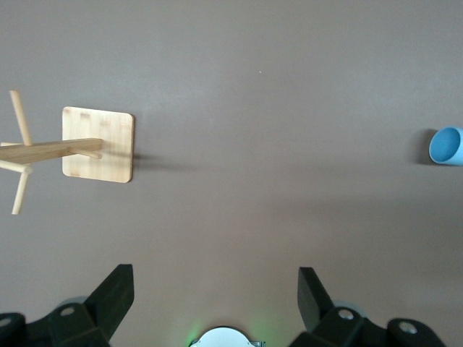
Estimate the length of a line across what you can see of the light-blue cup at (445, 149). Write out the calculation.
True size ~ 8.1 cm
Endpoints: (445, 127), (445, 164)
Size in pixels = 164 - 127 = 37 px
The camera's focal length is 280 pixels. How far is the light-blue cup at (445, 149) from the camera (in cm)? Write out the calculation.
Depth = focal length * true size / size in pixels = 280 * 8.1 / 37 = 61.3 cm
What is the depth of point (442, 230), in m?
0.654
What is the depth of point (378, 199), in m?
0.646
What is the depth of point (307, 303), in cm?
13.0
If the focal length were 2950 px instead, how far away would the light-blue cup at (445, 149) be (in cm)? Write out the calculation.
Depth = focal length * true size / size in pixels = 2950 * 8.1 / 37 = 645.8 cm
